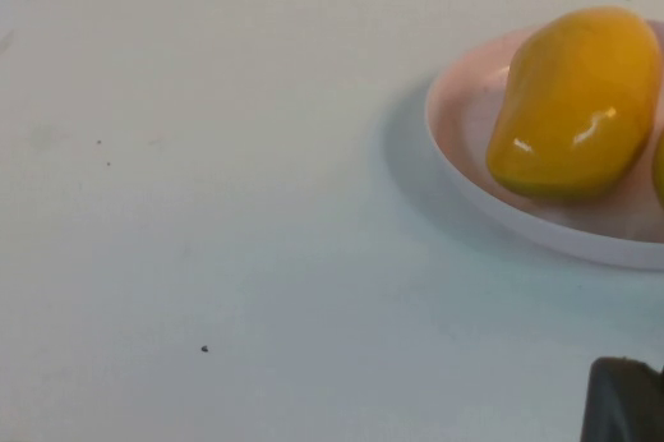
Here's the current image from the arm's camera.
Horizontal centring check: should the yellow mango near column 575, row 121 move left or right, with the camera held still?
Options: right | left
left

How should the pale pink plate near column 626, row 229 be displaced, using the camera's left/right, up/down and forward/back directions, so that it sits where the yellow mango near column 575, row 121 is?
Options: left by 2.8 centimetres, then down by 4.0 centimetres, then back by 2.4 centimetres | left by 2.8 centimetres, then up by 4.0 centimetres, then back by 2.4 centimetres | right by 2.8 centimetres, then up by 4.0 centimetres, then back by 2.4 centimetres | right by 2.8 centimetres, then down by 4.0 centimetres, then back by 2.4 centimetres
left by 2.8 centimetres, then up by 4.0 centimetres, then back by 2.4 centimetres

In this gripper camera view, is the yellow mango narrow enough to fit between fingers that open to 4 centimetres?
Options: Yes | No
No

